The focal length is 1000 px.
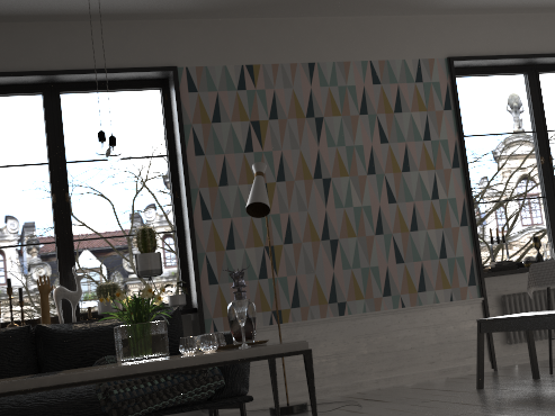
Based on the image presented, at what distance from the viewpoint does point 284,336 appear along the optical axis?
24.9 feet

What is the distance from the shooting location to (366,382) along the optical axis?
302 inches

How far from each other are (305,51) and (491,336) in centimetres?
275

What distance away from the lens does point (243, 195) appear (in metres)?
7.67

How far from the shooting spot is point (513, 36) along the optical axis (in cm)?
846

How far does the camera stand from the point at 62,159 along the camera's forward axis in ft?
24.8

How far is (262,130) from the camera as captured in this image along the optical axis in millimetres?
7777

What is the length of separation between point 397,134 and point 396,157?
20cm

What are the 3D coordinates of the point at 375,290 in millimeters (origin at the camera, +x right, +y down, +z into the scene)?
(772, 651, 7818)

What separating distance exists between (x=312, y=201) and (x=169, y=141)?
1.20 m

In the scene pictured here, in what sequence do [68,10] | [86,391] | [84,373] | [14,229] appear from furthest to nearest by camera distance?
1. [14,229]
2. [68,10]
3. [86,391]
4. [84,373]

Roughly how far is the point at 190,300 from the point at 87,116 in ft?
105

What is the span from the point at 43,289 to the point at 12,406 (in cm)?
189

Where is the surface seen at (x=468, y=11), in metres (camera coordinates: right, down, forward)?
(1.62, -1.66, 8.29)

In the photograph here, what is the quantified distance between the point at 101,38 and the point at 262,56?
1226 mm

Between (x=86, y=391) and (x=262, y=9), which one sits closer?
(x=86, y=391)

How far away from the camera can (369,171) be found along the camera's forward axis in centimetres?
795

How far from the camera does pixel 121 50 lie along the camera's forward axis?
7.59 m

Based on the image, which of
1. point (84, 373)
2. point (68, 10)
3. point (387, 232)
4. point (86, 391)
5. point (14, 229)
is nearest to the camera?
point (84, 373)

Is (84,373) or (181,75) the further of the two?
(181,75)

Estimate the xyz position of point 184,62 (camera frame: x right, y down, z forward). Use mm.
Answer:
(-707, -1116, 7700)

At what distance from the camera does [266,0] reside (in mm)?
7484

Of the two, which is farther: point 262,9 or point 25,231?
point 25,231
